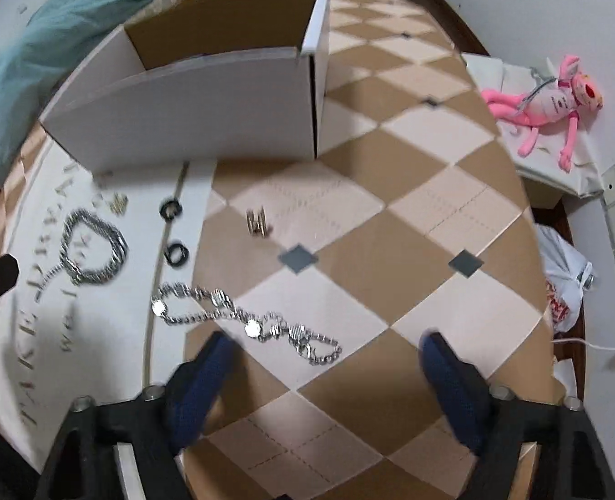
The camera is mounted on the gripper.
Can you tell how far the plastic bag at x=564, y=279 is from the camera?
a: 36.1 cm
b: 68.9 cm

a

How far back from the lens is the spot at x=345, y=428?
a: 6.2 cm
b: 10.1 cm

b

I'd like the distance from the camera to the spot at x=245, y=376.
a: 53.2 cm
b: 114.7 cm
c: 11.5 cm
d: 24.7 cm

c

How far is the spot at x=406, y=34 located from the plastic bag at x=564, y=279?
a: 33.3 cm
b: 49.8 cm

b

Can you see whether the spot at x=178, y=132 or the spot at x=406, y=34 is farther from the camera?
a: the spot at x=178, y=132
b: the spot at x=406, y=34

b

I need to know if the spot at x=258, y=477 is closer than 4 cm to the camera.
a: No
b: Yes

a

